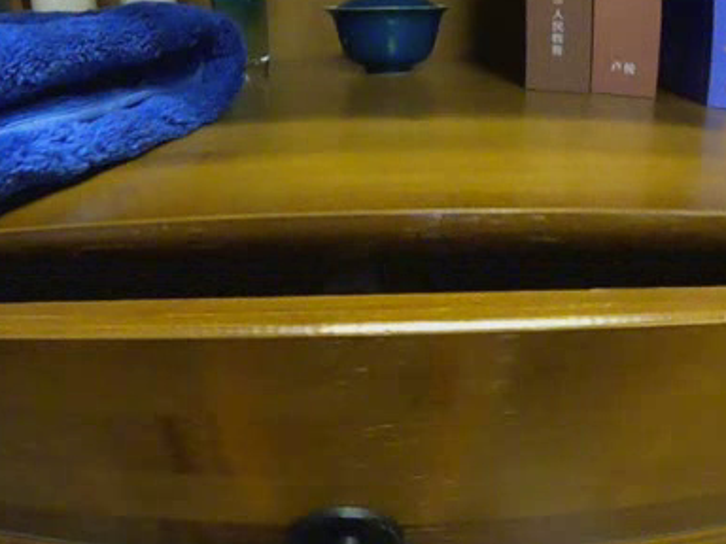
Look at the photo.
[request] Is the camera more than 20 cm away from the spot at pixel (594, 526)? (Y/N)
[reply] N.
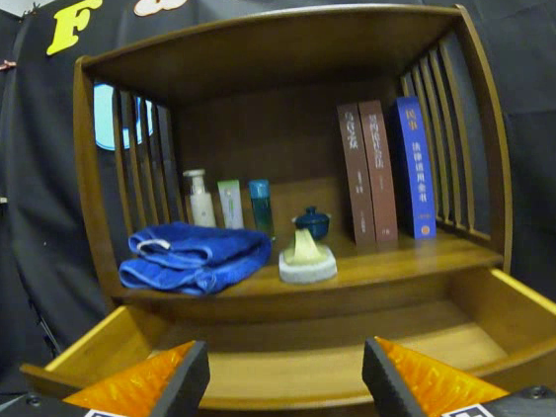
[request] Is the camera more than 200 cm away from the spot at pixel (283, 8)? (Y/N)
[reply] N.
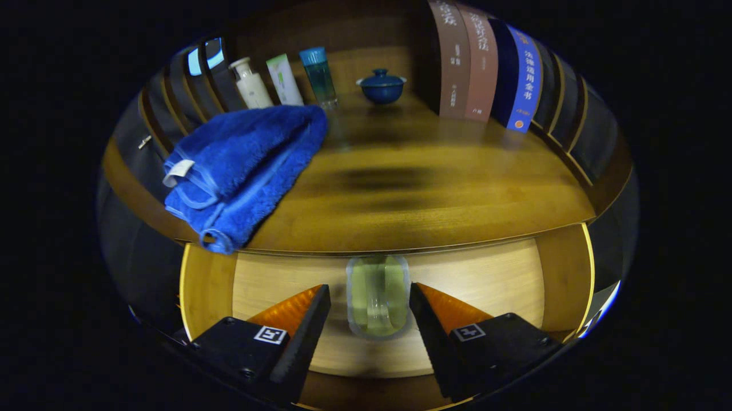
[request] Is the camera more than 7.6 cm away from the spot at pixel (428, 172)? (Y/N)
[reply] Y.
